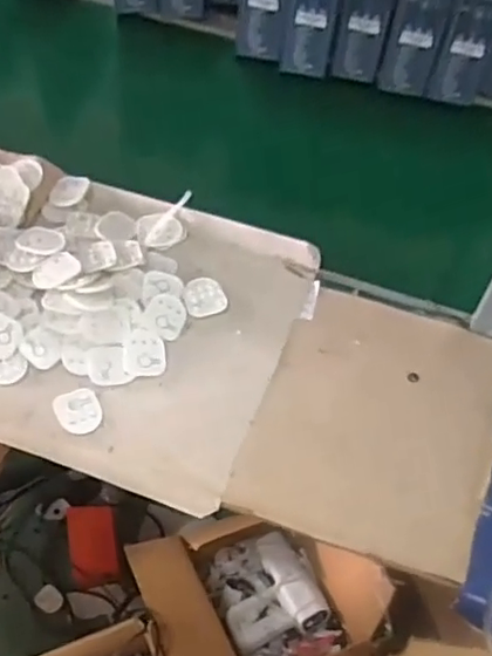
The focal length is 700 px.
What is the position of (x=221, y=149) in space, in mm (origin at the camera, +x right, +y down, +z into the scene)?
(-48, -320, 1440)

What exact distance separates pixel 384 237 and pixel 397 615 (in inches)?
29.28

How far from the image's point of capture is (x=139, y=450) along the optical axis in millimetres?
787

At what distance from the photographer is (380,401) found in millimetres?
850

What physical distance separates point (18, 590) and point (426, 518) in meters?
0.977

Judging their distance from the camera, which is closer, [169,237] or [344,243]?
[169,237]

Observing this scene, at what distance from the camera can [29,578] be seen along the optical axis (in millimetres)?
1396

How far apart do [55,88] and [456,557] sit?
117.1cm

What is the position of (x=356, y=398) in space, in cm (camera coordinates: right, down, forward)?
(13.3, 9.0, 85.3)

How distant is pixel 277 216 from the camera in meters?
1.492

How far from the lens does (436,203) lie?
141.0 centimetres

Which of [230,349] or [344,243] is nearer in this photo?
[230,349]

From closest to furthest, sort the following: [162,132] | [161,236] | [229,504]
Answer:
[229,504] → [161,236] → [162,132]

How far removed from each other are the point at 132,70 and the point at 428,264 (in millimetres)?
658

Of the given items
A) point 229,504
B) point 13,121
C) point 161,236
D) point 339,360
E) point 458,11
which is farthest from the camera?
point 13,121

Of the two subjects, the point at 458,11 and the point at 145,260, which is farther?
the point at 458,11

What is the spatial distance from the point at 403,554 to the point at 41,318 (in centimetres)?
51.6

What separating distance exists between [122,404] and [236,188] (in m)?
0.757

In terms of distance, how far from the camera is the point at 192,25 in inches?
49.68

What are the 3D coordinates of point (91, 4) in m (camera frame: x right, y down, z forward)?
(-0.257, -0.510, 1.293)

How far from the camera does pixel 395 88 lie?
119.5 centimetres

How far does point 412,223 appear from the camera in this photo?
1.449 meters

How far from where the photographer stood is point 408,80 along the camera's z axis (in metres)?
1.180
